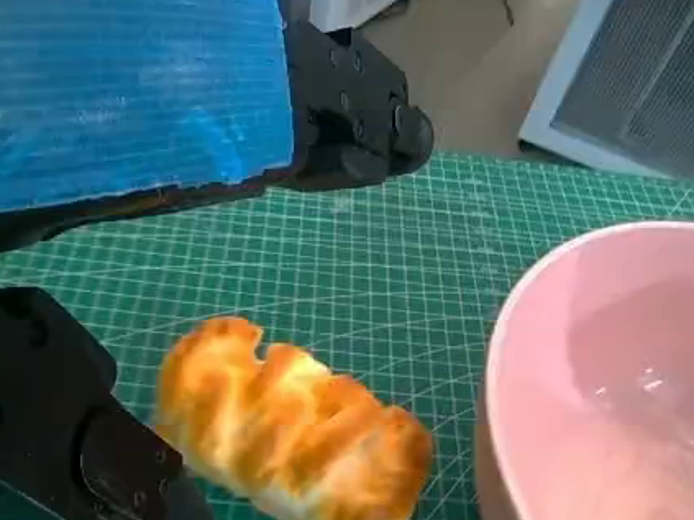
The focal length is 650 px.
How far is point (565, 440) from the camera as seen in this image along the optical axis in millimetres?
279

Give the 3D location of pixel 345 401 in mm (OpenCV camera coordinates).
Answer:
(-1, 50, 229)

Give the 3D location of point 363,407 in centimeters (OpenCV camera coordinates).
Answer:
(0.6, 5.2, 22.9)

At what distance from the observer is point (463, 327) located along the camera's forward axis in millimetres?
333

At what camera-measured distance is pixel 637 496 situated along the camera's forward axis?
278mm

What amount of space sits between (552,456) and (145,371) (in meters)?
0.18

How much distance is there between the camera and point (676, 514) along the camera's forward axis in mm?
276

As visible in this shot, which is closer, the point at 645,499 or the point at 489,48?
the point at 645,499

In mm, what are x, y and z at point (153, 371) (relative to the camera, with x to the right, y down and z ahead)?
(-88, 50, 285)

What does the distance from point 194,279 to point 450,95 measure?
1.16 m

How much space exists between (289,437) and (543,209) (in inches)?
9.96

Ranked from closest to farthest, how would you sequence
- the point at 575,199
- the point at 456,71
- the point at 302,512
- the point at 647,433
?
the point at 302,512, the point at 647,433, the point at 575,199, the point at 456,71

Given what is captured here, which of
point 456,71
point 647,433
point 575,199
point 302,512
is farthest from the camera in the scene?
point 456,71

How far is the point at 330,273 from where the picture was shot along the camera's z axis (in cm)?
34.2

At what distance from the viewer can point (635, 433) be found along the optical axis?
0.29m

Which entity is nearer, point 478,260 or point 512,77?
point 478,260

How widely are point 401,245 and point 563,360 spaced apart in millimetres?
121

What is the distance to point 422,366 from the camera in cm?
31.3

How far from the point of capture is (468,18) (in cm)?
162.1

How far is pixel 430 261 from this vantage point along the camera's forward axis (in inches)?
14.18

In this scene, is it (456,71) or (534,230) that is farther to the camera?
(456,71)

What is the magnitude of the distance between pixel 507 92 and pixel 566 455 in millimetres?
1258

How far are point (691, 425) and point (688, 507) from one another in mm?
37
